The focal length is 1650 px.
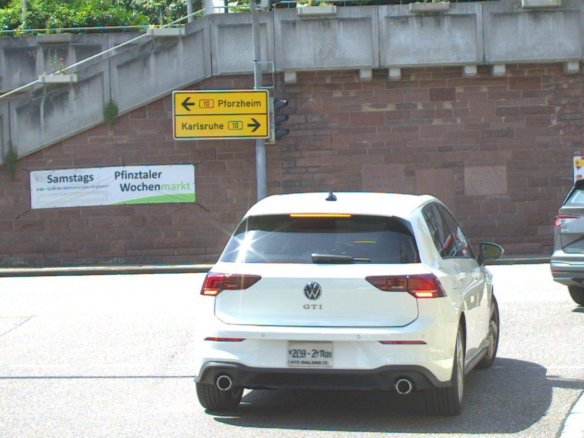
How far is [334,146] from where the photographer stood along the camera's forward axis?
1381 inches

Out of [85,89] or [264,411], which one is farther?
[85,89]

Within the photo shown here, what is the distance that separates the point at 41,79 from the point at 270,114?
6.38 meters

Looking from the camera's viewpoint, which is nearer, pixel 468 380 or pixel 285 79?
pixel 468 380

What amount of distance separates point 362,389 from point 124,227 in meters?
25.3

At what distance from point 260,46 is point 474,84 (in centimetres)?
465

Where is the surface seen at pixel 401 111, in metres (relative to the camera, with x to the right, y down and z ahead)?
(2.33, -2.28, 35.07)

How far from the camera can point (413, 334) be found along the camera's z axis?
10.1 meters

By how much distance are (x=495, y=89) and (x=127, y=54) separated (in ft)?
28.3

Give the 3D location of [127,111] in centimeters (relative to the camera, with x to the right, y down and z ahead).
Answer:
(-347, -227, 3499)

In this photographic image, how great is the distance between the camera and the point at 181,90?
34657 millimetres

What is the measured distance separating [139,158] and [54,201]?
80.2 inches

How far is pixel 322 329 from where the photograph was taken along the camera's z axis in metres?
10.2

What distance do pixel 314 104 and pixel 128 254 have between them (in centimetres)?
508

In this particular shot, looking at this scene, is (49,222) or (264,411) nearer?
(264,411)

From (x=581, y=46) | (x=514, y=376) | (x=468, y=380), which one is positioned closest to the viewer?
(x=468, y=380)

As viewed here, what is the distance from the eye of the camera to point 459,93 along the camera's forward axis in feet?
115

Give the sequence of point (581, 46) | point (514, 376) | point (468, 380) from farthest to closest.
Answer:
point (581, 46), point (514, 376), point (468, 380)

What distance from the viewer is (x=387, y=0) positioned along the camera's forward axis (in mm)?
34509

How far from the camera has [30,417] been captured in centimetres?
1098

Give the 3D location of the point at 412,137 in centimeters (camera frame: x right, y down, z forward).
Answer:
(257, -173, 3507)

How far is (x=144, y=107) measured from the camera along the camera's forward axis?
115ft

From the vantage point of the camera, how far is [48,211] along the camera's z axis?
35.3m
